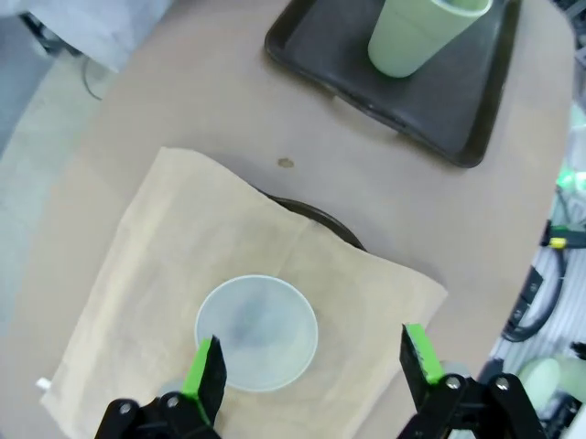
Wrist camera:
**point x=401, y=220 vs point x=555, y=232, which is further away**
Point x=555, y=232

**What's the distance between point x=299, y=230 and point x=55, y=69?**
About 1497 mm

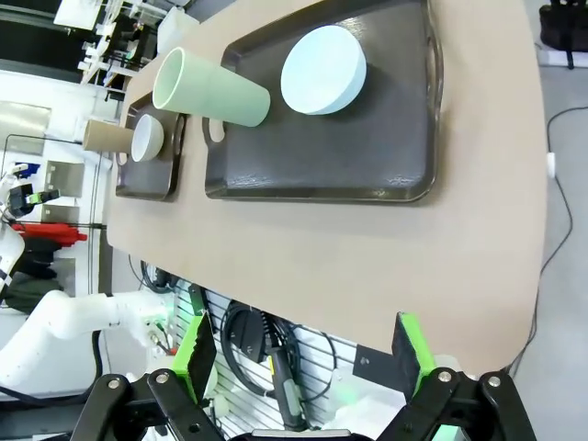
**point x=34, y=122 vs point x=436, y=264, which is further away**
Point x=34, y=122

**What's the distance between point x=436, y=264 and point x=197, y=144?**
About 593 mm

